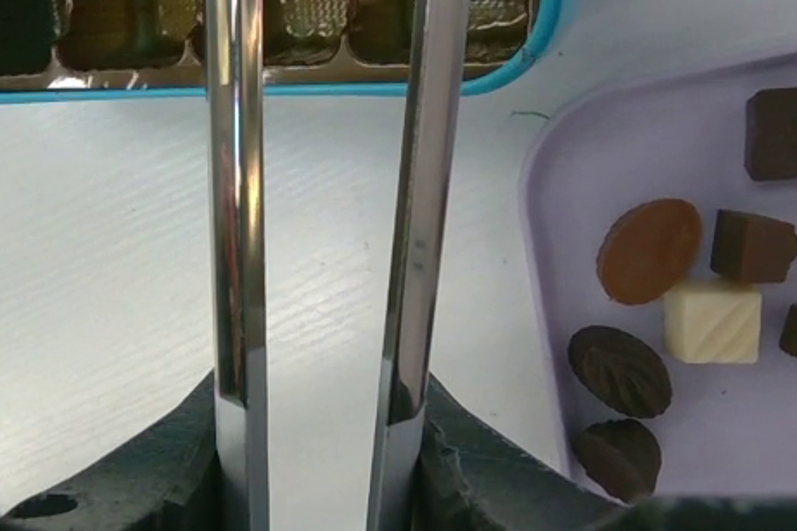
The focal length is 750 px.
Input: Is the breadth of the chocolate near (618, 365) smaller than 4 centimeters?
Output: yes
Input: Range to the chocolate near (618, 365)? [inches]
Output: It's roughly 9.5 inches from the lens.
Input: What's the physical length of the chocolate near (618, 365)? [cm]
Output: 3.7 centimeters end to end.
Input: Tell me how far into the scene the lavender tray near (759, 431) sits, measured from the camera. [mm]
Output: 252 millimeters from the camera.
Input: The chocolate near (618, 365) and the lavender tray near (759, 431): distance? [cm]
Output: It's about 5.9 centimeters.
